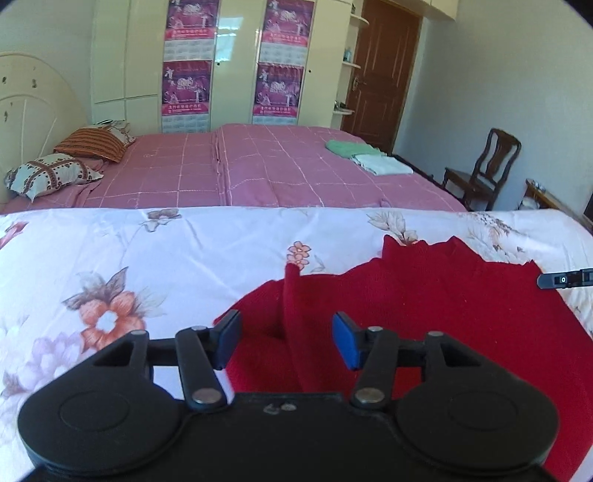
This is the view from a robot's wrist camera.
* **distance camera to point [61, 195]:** 71cm.
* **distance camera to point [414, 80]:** 255cm.
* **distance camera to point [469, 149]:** 213cm.
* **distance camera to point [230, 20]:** 145cm.
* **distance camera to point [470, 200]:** 202cm.
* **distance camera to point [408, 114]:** 283cm.
